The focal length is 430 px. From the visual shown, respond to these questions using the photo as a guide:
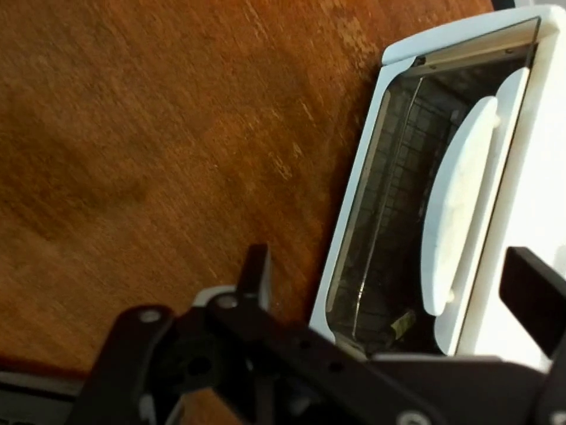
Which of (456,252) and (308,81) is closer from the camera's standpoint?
(456,252)

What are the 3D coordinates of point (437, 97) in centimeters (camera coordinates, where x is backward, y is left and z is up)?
(-45.1, -16.4, 12.1)

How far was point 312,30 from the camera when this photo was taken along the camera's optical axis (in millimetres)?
427

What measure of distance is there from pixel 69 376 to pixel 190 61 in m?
0.276

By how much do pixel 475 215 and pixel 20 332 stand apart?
1.109ft

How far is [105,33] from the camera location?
34.0 centimetres

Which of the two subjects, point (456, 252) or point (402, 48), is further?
point (402, 48)

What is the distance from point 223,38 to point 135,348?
1.118 feet

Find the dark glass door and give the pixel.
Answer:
(407,212)

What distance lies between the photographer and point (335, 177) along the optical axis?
45.7 centimetres

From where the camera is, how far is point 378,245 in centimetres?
45.1

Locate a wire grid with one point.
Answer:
[393, 177]

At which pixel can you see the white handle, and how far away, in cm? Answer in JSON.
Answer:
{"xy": [455, 206], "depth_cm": 26.0}

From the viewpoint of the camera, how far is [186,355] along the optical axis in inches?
4.43

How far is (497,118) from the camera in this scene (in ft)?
0.942

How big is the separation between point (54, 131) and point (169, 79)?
97 millimetres

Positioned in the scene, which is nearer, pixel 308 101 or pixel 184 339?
pixel 184 339

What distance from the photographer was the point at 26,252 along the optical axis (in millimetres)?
331

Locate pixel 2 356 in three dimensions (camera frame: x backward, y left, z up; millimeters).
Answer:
(-331, 208, -107)

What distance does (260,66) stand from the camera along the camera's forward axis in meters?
0.404
